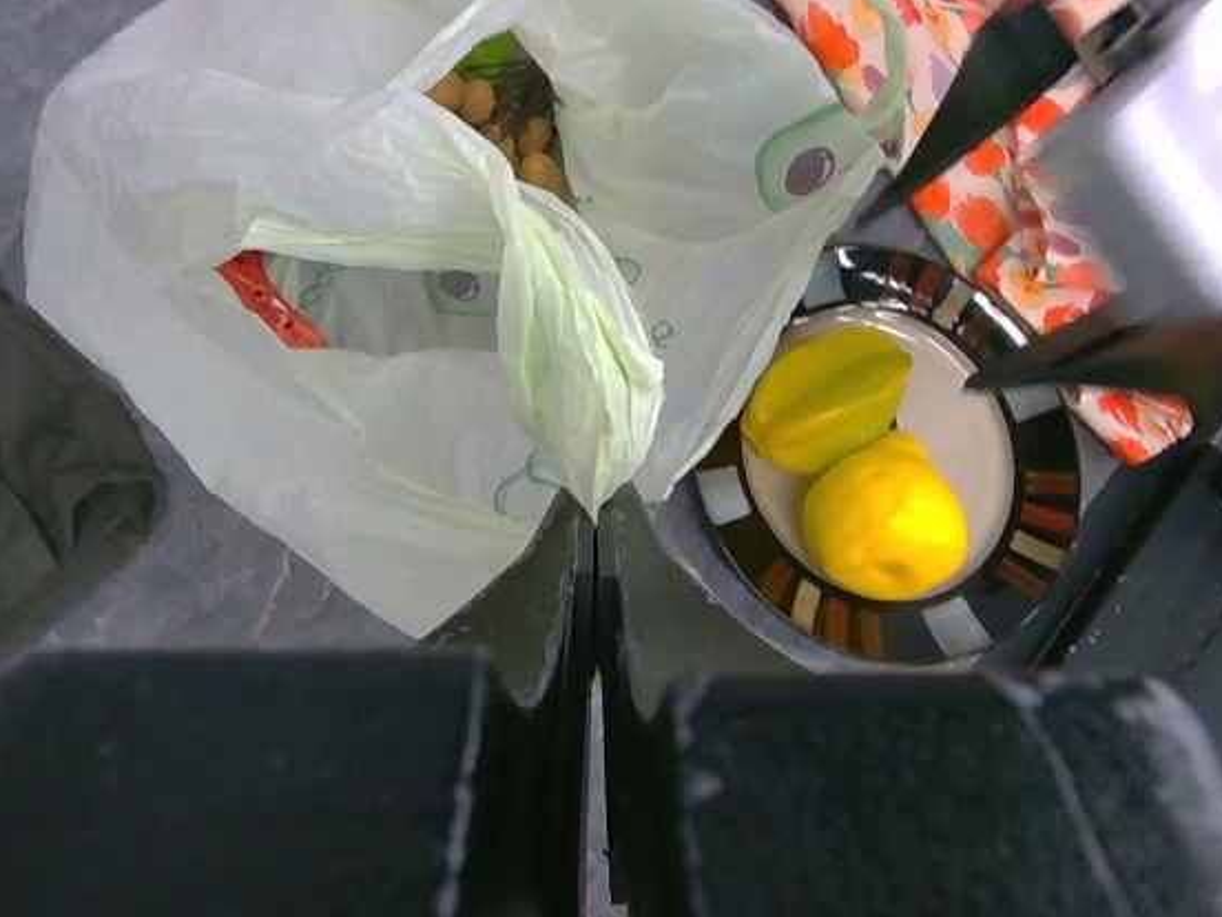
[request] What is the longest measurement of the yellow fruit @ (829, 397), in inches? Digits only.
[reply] 3.5
